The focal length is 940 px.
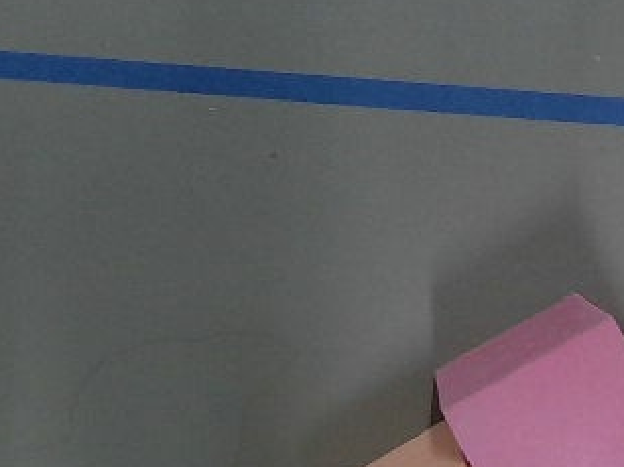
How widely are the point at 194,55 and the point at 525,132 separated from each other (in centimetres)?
12.3

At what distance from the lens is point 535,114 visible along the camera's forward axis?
0.33m

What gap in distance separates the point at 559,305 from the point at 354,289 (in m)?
0.07

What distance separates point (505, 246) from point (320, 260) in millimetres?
67

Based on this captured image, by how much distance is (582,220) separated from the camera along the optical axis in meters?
0.33

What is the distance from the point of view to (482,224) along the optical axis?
0.34 metres

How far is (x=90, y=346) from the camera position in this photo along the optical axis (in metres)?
0.35

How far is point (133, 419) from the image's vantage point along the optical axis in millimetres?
353

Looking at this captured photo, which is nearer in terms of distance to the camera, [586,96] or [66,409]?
[586,96]

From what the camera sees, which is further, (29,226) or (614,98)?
(29,226)

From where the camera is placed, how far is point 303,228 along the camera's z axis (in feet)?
1.13

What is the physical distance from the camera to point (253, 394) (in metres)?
0.35

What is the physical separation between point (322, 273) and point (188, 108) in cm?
7.6

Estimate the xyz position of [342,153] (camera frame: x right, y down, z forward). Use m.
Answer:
(0.011, -0.029, 0.340)

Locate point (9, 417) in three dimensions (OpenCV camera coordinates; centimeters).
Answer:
(-10.7, 6.5, 35.7)

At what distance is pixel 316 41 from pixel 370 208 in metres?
0.06

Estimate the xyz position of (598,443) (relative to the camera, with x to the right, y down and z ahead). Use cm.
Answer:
(8.3, 6.1, 26.7)

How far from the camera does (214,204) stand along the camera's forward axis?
34.6 cm

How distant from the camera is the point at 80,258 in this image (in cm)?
35.1

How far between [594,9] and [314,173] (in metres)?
0.12
